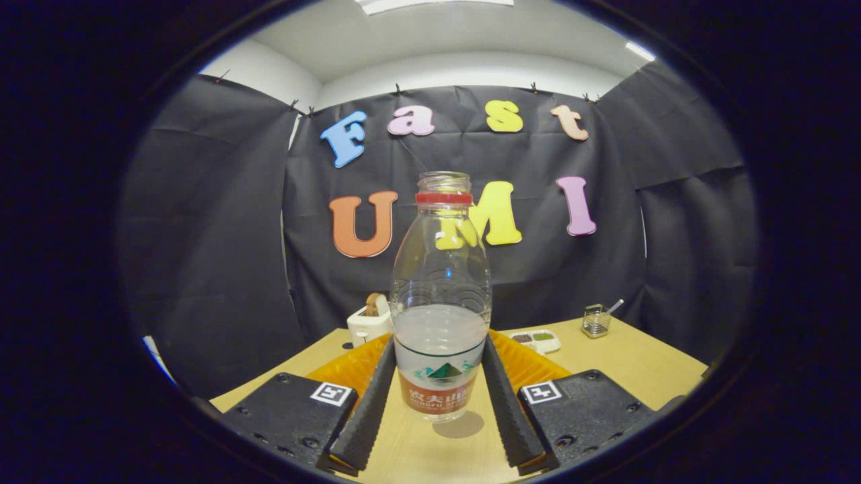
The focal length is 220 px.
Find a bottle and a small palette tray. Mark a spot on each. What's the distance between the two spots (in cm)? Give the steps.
Bottle: at (440, 274), depth ≈ 10.0 cm
Small palette tray: at (539, 338), depth ≈ 60.9 cm
Difference in the image plane ≈ 46.0 cm
Depth difference = 60.9 - 10.0 = 50.9 cm
Straight-line distance = sqrt(difference in the image plane^2 + depth difference^2) = sqrt(46.0^2 + 50.9^2) = 68.6 cm
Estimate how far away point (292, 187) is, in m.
0.870
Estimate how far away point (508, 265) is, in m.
0.842
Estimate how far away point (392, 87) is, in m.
0.956
